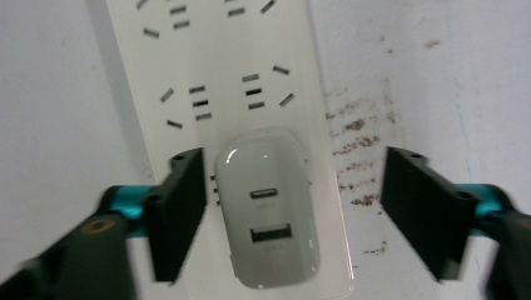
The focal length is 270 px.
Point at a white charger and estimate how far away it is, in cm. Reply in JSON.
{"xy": [268, 206], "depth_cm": 10.8}
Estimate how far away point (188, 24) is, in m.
0.121
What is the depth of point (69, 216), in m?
0.165
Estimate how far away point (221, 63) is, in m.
0.123
